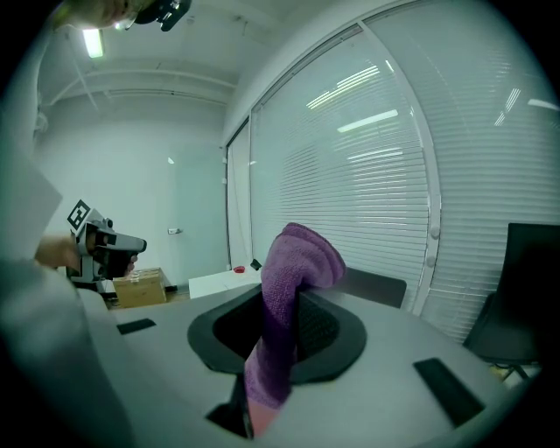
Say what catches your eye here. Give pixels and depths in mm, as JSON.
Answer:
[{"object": "cloth", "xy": [284, 325], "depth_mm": 88}]

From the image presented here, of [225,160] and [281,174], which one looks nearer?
[281,174]

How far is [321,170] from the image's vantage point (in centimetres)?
62.4

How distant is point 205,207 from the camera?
1907mm

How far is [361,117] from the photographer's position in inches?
16.89

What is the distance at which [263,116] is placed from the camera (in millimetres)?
1037

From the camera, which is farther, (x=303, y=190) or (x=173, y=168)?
(x=173, y=168)

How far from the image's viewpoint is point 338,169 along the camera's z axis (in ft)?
1.819

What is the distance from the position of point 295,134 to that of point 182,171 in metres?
1.857

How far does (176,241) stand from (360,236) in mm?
2265

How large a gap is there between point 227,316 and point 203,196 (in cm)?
221.5

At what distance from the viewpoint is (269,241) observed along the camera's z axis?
1.026 m

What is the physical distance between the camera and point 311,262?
3.85 inches

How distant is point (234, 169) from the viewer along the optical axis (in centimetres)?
168.7

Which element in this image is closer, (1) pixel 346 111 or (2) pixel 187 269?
(1) pixel 346 111

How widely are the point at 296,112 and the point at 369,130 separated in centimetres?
53.7

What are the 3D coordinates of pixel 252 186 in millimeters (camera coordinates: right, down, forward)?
(-269, -324, 1207)

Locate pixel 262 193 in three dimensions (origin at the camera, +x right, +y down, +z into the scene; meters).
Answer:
(-0.158, -0.229, 1.079)
